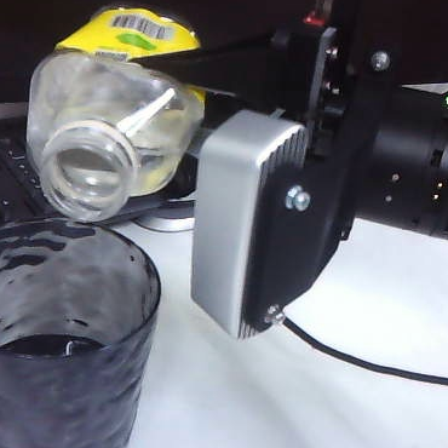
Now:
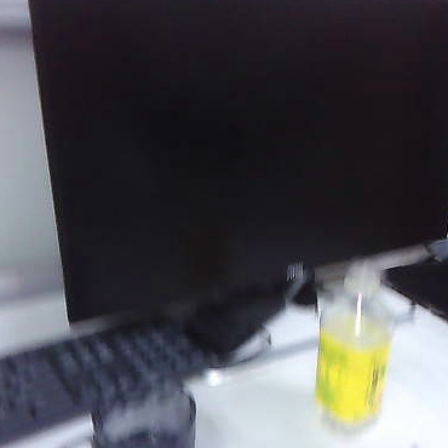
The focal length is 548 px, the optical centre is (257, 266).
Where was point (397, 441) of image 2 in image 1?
[422, 343]
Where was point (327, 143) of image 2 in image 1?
out of view
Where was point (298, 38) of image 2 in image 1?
out of view
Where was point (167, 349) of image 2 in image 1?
hidden
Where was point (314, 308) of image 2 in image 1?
hidden
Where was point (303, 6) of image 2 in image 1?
out of view
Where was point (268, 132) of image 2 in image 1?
out of view
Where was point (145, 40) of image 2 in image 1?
out of view
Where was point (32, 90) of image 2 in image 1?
out of view
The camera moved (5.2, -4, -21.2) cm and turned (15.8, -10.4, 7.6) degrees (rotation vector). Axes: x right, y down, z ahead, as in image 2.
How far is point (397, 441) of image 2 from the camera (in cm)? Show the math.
Match in image 1: (422, 343)
Lens distortion: small
Corrected for the turn = (422, 343) rotated by (-15.8, 10.4, -7.6) degrees = (579, 487)
Disparity in x = 579 - 397 = 182 px
Pixels from centre = 579 - 257 = 322 px
Depth = (focal length × move right - pixels from centre × move ahead) / disparity = (548 × 5.2 - 322 × (-21.2)) / 182 = (2849.6 - (-6826.4)) / 182 = 9676 / 182 = 53.2 cm
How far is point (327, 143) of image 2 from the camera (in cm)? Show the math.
Match in image 1: out of view, so can't triangulate
Depth by eye ≈ 62.3 cm
